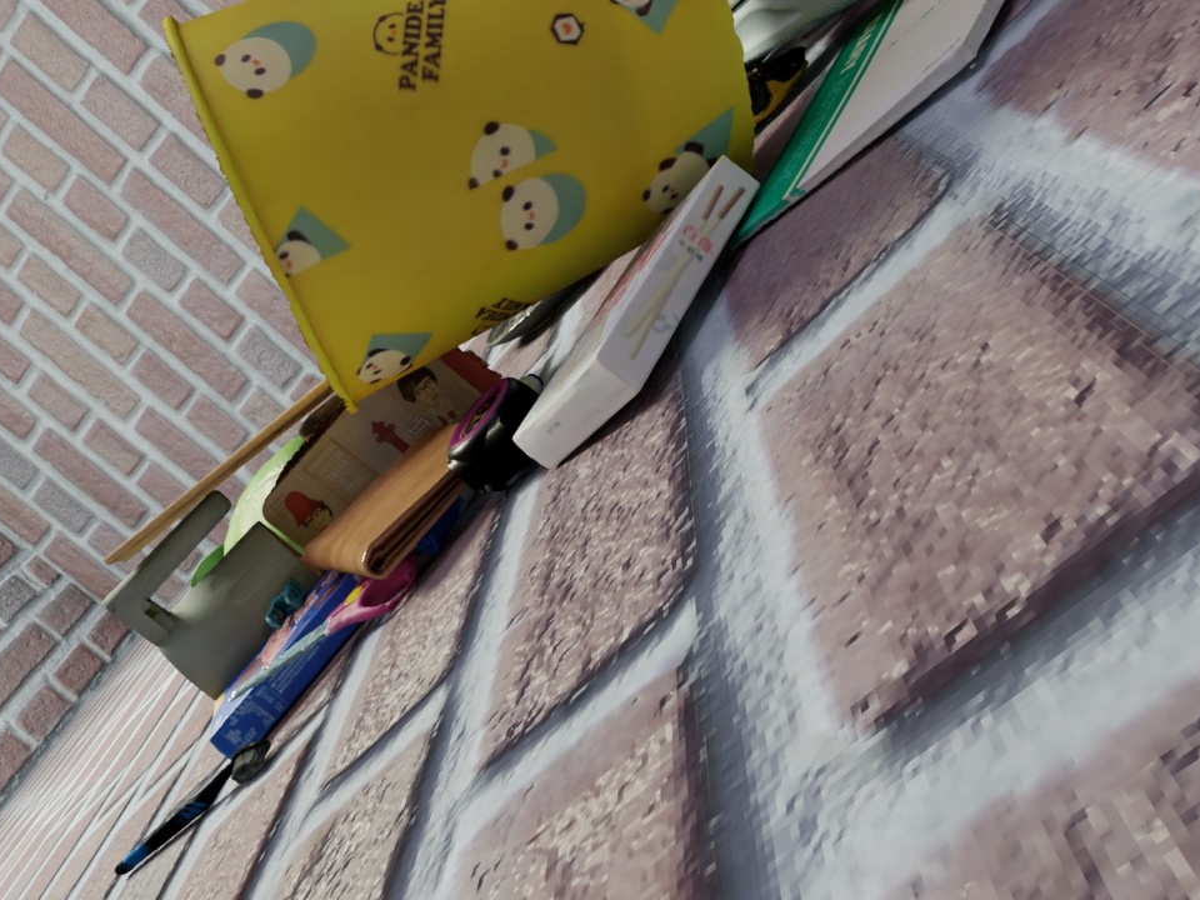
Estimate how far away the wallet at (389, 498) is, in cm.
64.8
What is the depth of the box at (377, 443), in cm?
77.7
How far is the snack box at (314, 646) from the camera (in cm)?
69.2
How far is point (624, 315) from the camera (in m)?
0.534
